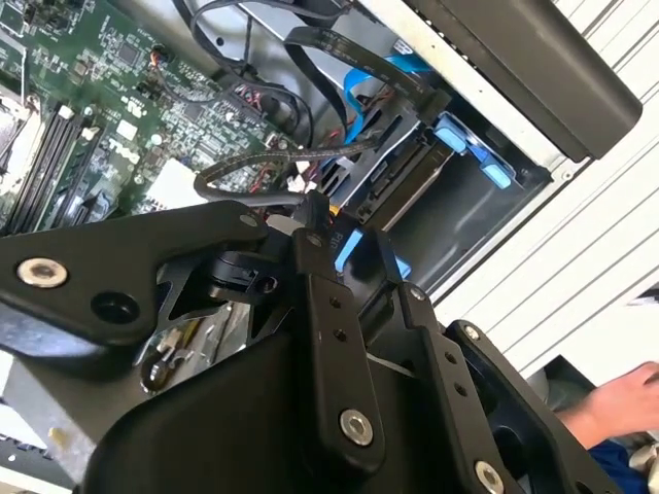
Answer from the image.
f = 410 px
Operator: Is the spot at (x=306, y=282) nearer than 20 centimeters to the camera or not?
Robot: yes
Operator: What's the range from the camera to the spot at (x=443, y=216), in cm?
Robot: 26.8
Operator: For the spot at (x=464, y=135) and the spot at (x=620, y=70), which is farther from the camera?
Robot: spot at (x=620, y=70)
Operator: How do the spot at (x=176, y=265) and the spot at (x=136, y=42) compare, which is closer to the camera?
Robot: spot at (x=176, y=265)
Operator: Distance of the spot at (x=363, y=86) from the lens, in cm?
Robot: 23.7
Operator: Please determine how far apart the spot at (x=363, y=86) and the spot at (x=176, y=265) are. Answer in cm.
Robot: 18.4
Operator: Distance from the spot at (x=136, y=42) to the spot at (x=620, y=70), in cm?
Robot: 37.6
